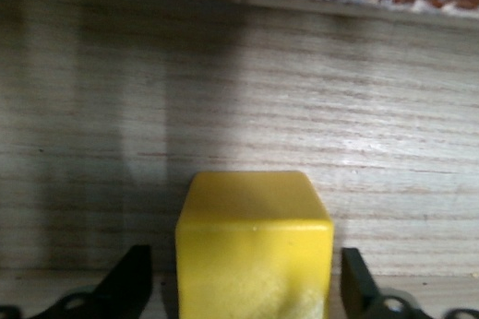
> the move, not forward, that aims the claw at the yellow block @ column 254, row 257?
Right by 0.4 centimetres, up by 2.4 centimetres.
